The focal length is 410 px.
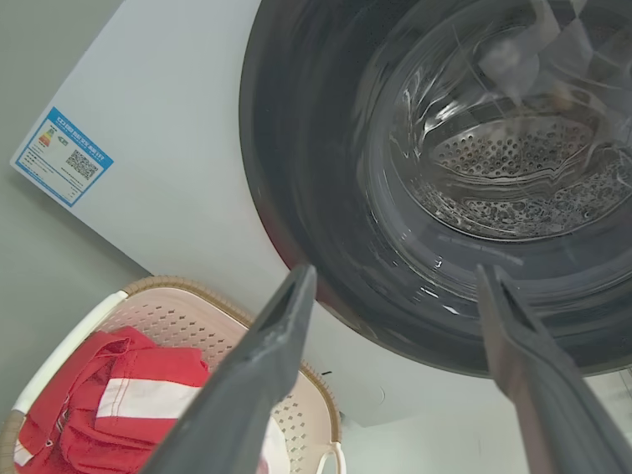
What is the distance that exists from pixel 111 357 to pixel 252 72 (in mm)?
303

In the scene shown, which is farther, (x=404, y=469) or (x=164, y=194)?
(x=404, y=469)

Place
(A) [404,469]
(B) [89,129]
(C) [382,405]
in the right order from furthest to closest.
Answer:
(A) [404,469] > (C) [382,405] > (B) [89,129]

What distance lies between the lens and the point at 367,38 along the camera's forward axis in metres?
0.302

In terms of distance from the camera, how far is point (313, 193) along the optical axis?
37.7 centimetres

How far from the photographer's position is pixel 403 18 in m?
0.288

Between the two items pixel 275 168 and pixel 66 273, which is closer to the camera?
pixel 275 168

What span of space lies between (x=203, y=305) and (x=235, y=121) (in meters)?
0.196

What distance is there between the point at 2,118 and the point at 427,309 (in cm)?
55.1

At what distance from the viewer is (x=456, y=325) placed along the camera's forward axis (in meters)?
0.434

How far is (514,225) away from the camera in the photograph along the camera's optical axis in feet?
1.308

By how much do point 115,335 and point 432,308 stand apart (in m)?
0.326

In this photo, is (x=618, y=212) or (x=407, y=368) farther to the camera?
(x=407, y=368)

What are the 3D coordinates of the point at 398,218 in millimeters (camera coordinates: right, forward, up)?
(83, 404, 18)

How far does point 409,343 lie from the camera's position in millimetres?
439

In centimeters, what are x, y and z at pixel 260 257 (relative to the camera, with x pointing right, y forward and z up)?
(-5.8, 47.0, -2.3)

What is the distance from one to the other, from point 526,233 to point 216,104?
32.4 cm

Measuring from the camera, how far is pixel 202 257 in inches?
19.64

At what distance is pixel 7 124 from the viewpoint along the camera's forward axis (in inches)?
21.82

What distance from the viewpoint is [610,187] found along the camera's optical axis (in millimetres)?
336

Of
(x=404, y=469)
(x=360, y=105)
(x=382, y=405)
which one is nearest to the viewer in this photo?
(x=360, y=105)

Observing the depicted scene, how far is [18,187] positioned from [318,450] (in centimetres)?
46.7

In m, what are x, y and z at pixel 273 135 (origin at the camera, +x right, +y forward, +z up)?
(-0.033, 0.353, 0.083)
